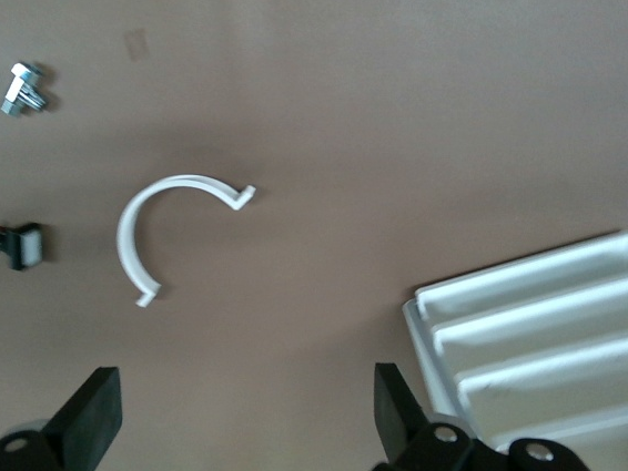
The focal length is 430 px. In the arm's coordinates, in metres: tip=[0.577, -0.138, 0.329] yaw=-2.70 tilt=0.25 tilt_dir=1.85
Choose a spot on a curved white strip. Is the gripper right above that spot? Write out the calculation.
Curved white strip: pixel (131, 262)
Where the gripper would land: (278, 168)
Gap right in the picture ≈ -0.174 m
Gap up in the picture ≈ -0.107 m
Picture right, in the arm's axes = (cos(yaw), sin(yaw)) = (cos(-2.70), sin(-2.70)) = (-0.904, -0.427)
Picture up, in the arm's axes = (-sin(yaw), cos(yaw)) = (0.427, -0.904)
Move = gap right × picture right + gap up × picture up = -0.174 × (-0.904, -0.427) + (-0.107) × (0.427, -0.904) = (0.112, 0.171) m
Goal = tip + move = (0.577, -0.138) + (0.112, 0.171) = (0.689, 0.033) m
Length of the move = √(0.112² + 0.171²) = 0.204 m
Lined up (within 0.02 m)? 0.204 ≥ 0.02, so no
